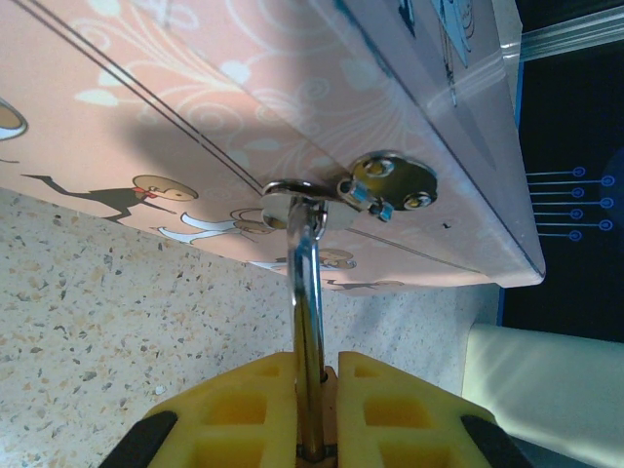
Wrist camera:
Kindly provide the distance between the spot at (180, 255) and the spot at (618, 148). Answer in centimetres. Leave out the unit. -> 71.9
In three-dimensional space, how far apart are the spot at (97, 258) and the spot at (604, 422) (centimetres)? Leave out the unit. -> 47.0
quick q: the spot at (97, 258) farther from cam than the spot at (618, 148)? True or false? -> false
